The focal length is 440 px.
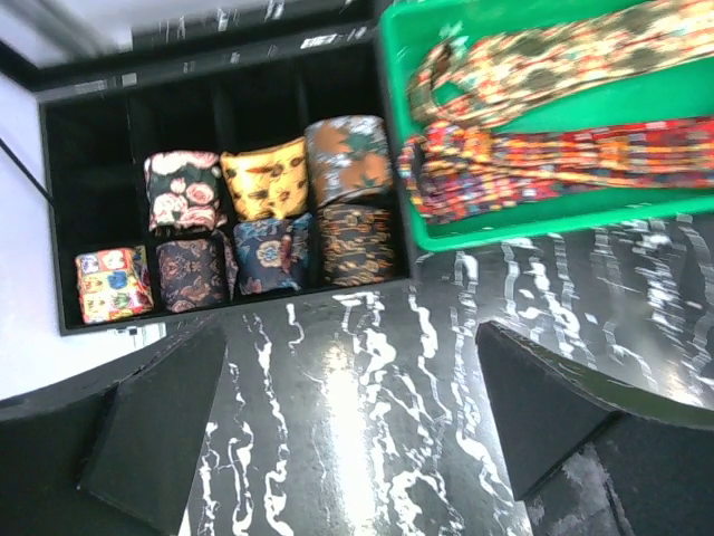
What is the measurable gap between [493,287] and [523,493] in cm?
36.2

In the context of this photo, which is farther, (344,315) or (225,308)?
(344,315)

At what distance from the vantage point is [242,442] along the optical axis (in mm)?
472

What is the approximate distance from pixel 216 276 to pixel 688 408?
396mm

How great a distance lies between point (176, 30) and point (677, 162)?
21.04 inches

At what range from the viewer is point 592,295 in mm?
447

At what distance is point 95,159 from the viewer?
1.550 ft

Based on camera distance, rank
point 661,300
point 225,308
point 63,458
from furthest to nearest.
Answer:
point 661,300 → point 225,308 → point 63,458

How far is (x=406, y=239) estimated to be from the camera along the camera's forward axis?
398 millimetres

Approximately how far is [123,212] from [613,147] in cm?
53.0

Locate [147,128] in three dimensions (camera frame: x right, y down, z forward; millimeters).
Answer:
(-219, -149, 449)

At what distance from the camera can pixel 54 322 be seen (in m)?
0.417

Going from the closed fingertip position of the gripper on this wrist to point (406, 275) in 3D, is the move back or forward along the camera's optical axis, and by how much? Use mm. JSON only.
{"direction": "forward", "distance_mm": 250}

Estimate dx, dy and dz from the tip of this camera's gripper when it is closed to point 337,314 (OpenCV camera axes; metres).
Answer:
(-0.021, 0.026, 0.321)

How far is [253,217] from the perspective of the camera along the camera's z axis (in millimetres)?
413

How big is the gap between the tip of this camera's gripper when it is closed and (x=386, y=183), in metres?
0.268

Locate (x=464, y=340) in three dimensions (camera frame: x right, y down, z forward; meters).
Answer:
(0.111, 0.071, 0.457)

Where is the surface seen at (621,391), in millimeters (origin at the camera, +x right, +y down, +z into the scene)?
(53, 24, 86)

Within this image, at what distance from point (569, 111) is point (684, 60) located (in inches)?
4.80

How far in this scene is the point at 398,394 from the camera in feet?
1.509

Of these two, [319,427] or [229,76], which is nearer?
[229,76]

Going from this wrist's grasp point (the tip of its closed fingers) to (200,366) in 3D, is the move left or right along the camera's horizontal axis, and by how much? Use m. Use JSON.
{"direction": "left", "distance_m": 0.043}

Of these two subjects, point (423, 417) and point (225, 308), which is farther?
point (423, 417)

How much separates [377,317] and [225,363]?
175 mm

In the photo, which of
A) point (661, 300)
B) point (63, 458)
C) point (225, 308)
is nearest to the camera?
point (63, 458)

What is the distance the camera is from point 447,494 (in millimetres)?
450

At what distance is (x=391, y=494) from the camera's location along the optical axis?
1.493 ft
